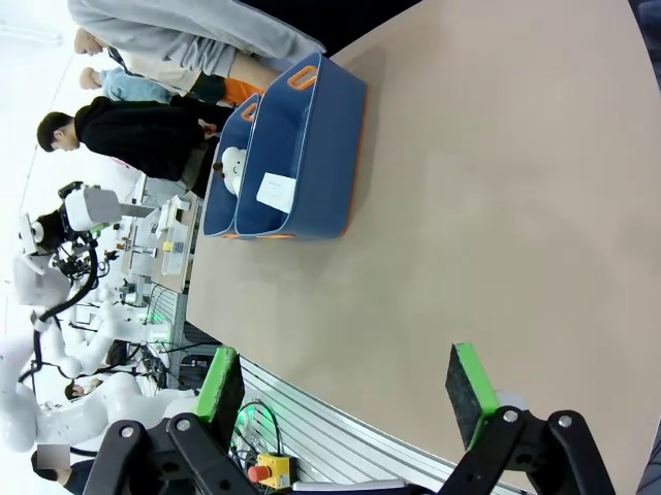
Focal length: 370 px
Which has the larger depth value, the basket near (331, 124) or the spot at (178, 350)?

spot at (178, 350)

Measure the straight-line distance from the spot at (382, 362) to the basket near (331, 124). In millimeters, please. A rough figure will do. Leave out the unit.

321

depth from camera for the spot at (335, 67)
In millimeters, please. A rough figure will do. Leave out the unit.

502

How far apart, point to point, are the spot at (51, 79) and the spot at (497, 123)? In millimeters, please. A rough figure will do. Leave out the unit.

5383

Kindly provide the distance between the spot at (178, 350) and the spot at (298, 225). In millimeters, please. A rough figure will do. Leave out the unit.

1576

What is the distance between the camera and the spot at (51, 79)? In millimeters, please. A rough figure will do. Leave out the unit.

3476

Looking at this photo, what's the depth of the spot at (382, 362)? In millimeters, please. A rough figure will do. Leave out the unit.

421

